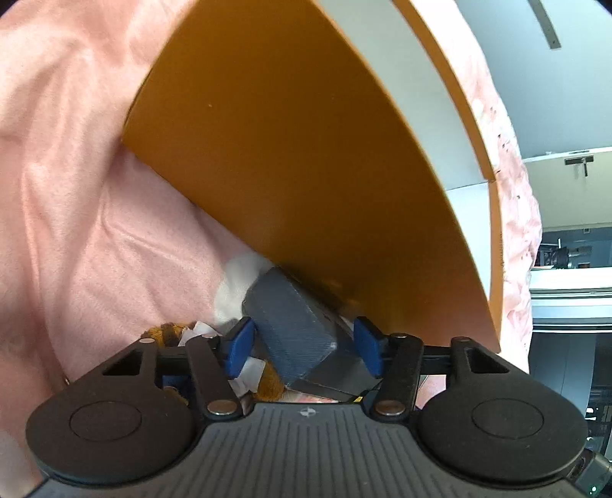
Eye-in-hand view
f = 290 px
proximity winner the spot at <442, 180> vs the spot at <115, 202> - the spot at <115, 202>
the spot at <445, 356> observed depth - 8.9 cm
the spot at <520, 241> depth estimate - 69.2 cm
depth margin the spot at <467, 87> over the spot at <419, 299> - 20.2 cm
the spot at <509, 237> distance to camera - 60.9 cm
